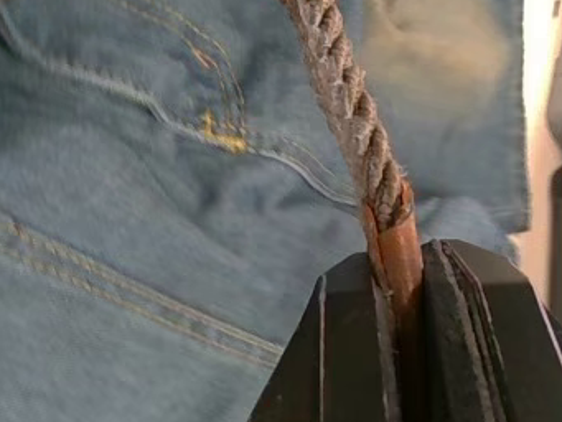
Is point (345,266) or point (68,28) the nearer one? Answer: point (345,266)
Figure out the depth difference between point (117,63) and the closer point (282,391)
Report lengths in cm. Just the number. Answer: 18.0
I'm trying to tell which is farther from the camera, point (70,328) or point (523,185). Answer: point (523,185)
Estimate depth: point (81,412). Report lengths in cm. Just the number. Answer: 23.1
